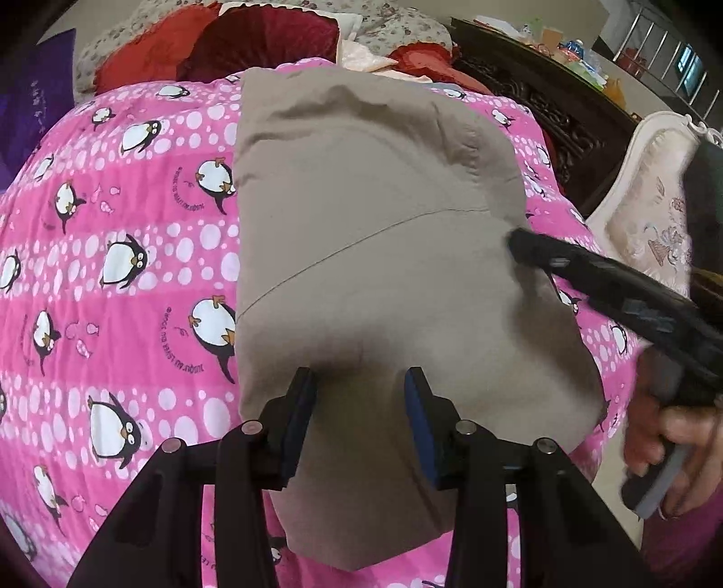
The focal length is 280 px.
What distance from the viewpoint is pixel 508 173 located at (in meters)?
0.159

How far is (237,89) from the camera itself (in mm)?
269

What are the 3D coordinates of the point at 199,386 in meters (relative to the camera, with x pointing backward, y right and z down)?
(-0.141, -0.097, 0.050)

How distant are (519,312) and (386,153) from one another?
120 millimetres

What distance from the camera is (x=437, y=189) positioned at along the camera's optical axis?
15.4 centimetres

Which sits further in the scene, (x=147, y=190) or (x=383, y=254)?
(x=147, y=190)

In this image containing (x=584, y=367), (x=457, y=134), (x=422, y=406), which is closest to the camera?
(x=422, y=406)

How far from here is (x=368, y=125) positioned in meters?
0.150

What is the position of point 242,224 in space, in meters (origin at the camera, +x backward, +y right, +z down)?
(-0.146, -0.069, -0.046)

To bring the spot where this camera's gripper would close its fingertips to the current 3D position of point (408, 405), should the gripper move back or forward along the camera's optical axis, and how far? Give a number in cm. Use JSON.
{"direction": "back", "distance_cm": 2.6}

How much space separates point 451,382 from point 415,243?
0.072 m

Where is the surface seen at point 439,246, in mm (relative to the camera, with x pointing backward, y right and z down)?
(-143, 42, -30)

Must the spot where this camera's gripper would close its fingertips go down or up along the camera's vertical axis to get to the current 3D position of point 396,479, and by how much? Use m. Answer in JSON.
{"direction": "down", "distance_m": 0.040}

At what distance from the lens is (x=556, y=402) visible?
11.8 cm

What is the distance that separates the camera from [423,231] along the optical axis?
143mm

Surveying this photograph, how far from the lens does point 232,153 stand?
0.683ft

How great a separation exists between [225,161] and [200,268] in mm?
108

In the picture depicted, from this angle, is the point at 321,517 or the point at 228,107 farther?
the point at 228,107

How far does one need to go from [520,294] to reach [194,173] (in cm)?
27.1

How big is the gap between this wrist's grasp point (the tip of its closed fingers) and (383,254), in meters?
0.060

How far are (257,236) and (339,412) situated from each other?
9.8 centimetres

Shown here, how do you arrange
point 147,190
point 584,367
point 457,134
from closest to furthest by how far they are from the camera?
point 584,367 → point 457,134 → point 147,190

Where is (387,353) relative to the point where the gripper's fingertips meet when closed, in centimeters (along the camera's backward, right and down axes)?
(0.7, 1.2, -1.3)

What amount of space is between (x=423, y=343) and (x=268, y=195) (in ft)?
0.376

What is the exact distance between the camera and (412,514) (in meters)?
0.094

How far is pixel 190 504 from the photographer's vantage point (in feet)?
0.162

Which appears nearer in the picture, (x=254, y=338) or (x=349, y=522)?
(x=349, y=522)
